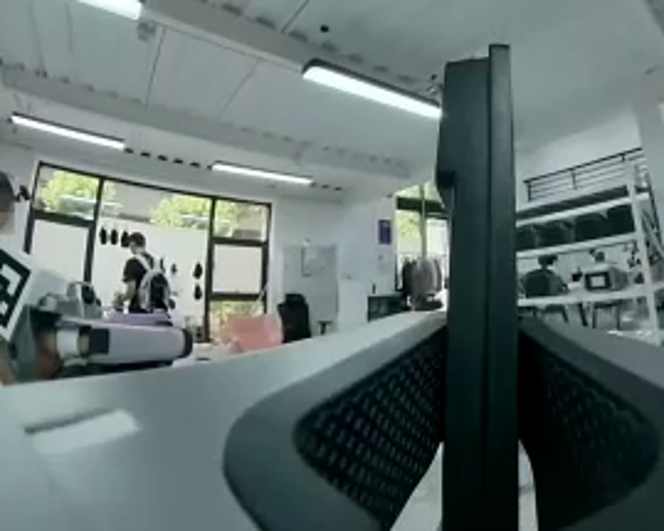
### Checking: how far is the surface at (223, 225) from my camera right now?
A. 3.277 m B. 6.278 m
B

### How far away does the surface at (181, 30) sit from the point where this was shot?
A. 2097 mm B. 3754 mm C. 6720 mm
A

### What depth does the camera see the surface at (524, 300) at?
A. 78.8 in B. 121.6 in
B

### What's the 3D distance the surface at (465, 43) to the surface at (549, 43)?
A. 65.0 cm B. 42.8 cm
A

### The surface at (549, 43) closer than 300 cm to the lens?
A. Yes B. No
A

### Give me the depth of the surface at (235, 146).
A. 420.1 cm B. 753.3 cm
A

